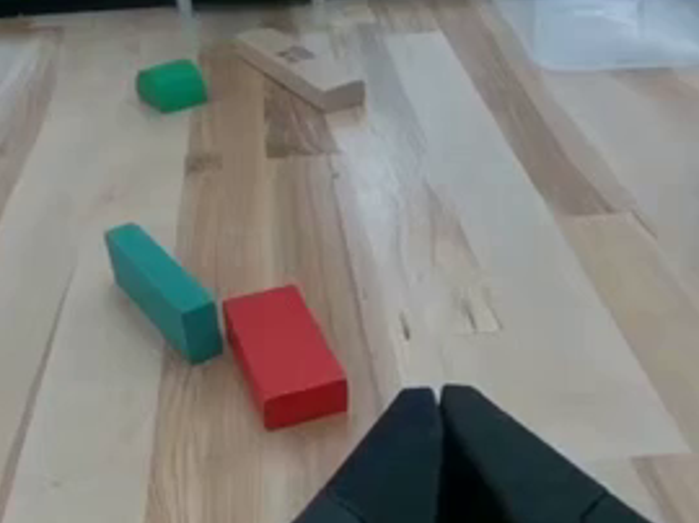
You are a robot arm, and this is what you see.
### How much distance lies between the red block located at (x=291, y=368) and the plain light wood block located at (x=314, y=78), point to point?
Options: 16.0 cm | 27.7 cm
27.7 cm

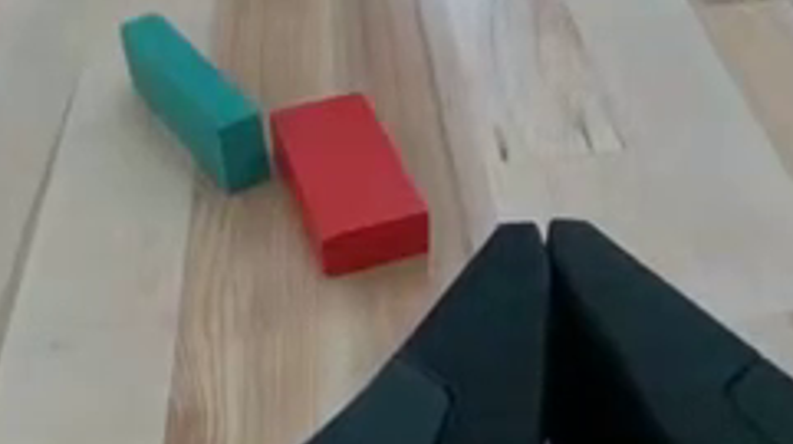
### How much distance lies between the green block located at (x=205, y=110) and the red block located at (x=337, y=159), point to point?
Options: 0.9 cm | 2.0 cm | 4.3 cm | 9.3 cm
4.3 cm

